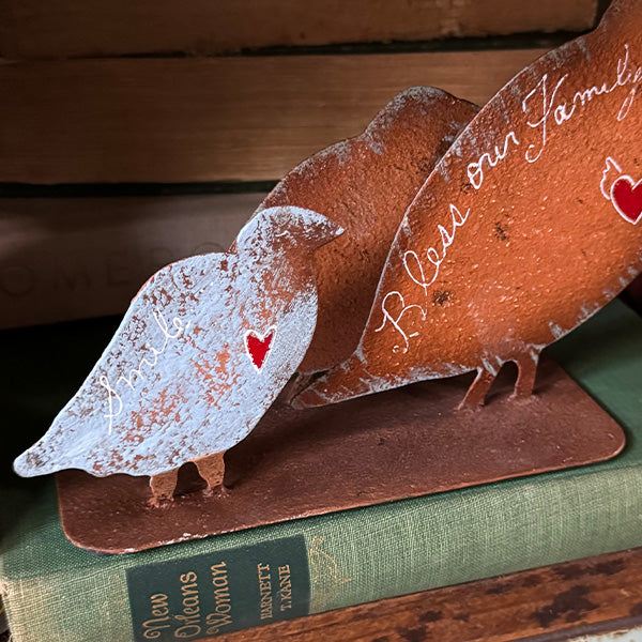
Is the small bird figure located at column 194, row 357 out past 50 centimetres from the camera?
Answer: No.
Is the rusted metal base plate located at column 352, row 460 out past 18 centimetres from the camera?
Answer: Yes.
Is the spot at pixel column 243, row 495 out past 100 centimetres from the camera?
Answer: No.
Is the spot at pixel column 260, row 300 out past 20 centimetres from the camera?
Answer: Yes.
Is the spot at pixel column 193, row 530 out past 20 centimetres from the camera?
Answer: Yes.
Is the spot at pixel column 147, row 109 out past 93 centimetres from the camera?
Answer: No.
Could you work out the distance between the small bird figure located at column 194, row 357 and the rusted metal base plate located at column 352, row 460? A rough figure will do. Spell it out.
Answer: Seven centimetres.
